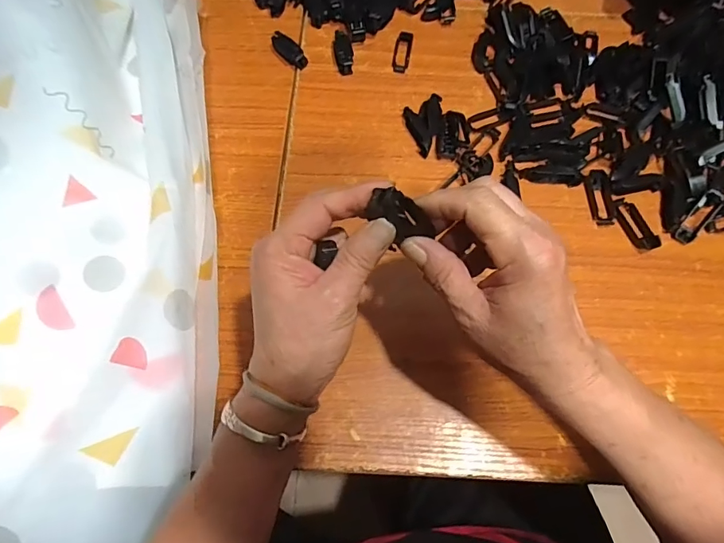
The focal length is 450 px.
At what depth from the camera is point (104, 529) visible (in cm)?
31.1

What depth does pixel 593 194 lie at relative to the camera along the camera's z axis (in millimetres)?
425

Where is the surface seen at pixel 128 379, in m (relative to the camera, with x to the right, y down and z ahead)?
(-0.172, 0.080, 0.328)

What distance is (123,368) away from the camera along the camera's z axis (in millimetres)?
331

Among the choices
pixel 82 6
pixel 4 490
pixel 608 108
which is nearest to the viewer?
pixel 4 490

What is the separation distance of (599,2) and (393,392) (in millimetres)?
517

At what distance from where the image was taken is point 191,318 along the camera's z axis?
0.361m

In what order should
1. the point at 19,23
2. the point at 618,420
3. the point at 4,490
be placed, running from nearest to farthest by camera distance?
the point at 618,420 < the point at 4,490 < the point at 19,23

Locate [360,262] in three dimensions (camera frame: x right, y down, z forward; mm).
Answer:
(-1, -5, 261)

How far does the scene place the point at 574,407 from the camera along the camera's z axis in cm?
24.7

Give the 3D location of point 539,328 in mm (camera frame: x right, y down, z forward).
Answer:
(93, 30, 232)

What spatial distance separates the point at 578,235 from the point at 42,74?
0.483m

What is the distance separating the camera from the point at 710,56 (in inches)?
17.93

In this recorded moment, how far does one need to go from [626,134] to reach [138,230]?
482 millimetres

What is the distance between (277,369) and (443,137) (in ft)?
0.974

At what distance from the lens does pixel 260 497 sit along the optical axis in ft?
0.852

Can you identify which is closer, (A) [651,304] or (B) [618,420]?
(B) [618,420]

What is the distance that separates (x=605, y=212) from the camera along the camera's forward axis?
41.8 cm

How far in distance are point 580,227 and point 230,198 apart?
13.03 inches

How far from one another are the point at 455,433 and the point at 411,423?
3.4cm

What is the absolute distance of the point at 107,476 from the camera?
0.318 meters

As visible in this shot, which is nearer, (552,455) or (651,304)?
(552,455)

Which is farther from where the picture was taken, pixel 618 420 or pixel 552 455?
pixel 552 455
